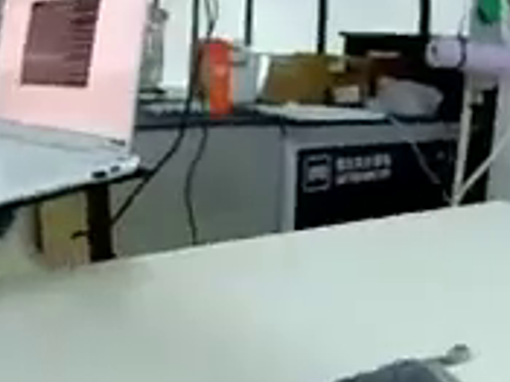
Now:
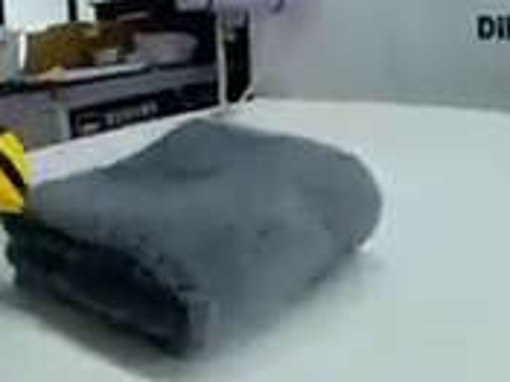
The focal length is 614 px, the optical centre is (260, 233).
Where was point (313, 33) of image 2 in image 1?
out of view
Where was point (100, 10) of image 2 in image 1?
[349, 42]
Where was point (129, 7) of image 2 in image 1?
[380, 44]
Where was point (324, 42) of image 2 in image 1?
out of view
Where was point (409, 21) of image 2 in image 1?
out of view
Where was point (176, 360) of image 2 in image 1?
out of view
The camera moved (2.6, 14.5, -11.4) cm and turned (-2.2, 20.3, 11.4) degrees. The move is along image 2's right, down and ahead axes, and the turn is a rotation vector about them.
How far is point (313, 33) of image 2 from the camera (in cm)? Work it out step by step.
Same point in image 1: out of view, so can't triangulate
Depth ≈ 276.4 cm
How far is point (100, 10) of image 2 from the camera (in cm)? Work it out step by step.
Same point in image 1: (349, 42)
Lens distortion: too large to triangulate
Depth ≈ 398.0 cm
